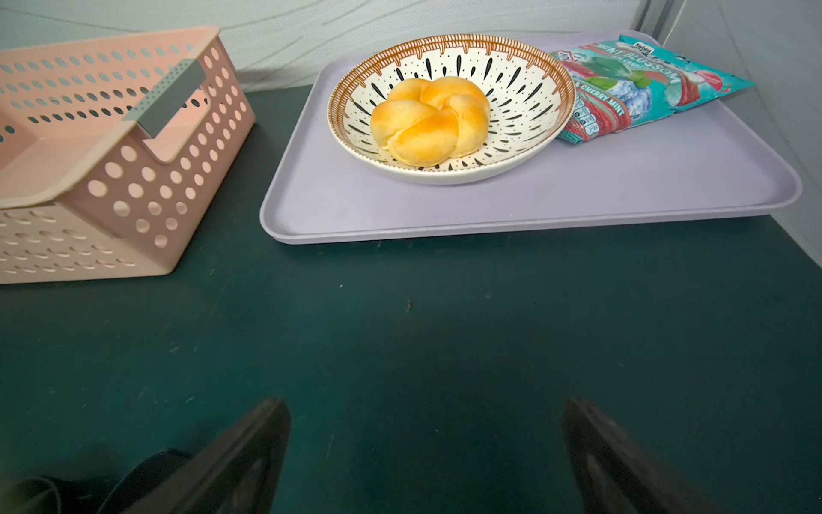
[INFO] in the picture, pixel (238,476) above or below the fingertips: below
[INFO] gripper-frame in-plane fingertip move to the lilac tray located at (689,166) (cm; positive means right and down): (+21, -4)
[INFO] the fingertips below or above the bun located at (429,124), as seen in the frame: below
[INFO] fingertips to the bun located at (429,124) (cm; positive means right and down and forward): (+0, -7, +18)
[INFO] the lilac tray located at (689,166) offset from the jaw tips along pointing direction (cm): 17
